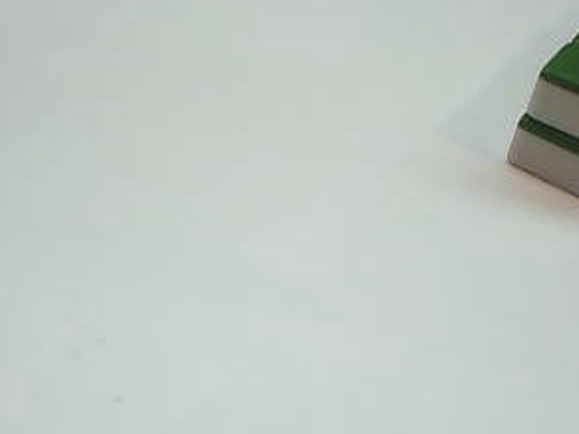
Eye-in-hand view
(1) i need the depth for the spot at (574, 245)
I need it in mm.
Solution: Around 332 mm
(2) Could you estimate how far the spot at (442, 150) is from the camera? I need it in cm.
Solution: Around 36.8 cm
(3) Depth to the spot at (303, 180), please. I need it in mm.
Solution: Around 339 mm
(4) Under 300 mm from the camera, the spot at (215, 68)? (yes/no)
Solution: No
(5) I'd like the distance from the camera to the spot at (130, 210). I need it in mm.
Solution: Around 311 mm
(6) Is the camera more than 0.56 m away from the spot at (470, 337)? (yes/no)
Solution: No
